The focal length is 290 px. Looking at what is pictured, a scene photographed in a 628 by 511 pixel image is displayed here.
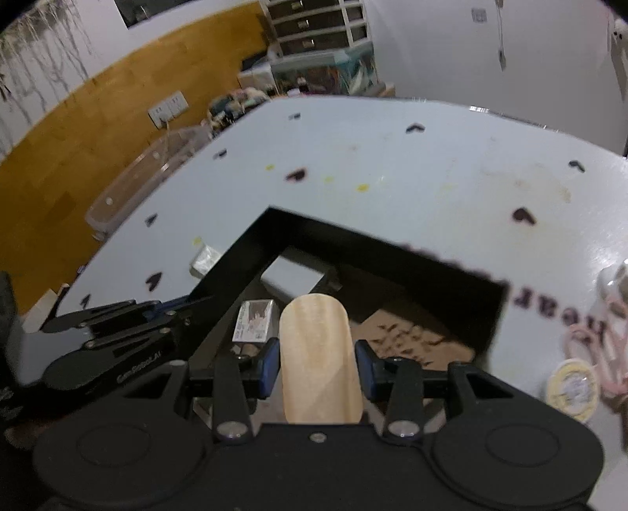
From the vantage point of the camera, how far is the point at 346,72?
904 mm

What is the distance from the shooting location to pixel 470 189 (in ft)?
0.96

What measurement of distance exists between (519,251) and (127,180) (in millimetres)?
932

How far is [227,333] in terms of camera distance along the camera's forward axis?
0.798 ft

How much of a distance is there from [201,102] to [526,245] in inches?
49.98

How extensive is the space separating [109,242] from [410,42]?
1231mm

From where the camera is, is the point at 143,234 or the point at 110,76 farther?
the point at 110,76

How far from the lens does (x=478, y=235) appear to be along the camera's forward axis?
9.96 inches

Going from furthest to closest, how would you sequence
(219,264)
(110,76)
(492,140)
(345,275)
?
(110,76) → (492,140) → (345,275) → (219,264)

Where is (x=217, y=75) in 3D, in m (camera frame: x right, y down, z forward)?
(-0.456, -0.873, 1.015)

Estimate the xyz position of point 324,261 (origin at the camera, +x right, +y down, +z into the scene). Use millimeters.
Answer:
(3, -10, 243)

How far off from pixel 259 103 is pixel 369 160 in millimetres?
859

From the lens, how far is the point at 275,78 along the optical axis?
3.356ft

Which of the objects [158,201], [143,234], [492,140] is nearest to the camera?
[492,140]

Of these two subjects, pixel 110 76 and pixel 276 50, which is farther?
pixel 276 50

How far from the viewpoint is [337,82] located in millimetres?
905

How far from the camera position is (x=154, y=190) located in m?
0.55

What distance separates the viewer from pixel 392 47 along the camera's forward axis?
3.026 ft

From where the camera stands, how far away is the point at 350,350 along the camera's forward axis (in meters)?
0.13

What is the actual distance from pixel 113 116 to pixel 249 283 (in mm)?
1029

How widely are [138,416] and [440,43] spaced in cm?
128.9

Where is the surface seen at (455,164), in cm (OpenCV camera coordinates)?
(16.9, -13.6, 32.2)
